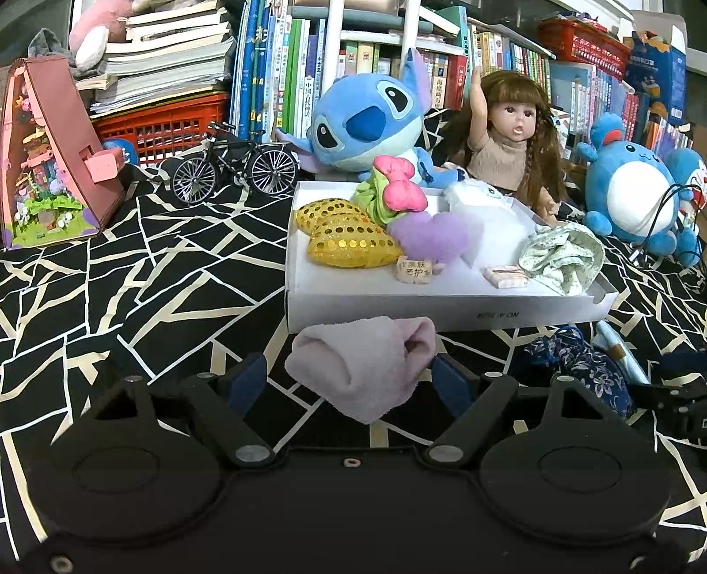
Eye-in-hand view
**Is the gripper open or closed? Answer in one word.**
Open

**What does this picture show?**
A gripper faces a folded pink cloth and a white tray of small soft items on a patterned cover, with plush toys, a doll, a model bicycle and rows of books behind.

**What is the distance between the camera and the fuzzy purple heart cushion seen at (431, 233)?**
11.4 inches

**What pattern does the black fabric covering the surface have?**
Criss-crossing white and beige lines

**Checking: how far is the crumpled pale green printed cloth seen at (564, 260) from my camera right now?**
10.3 inches

**Tell me the distance from the camera to pixel (79, 232).**
11.7 inches

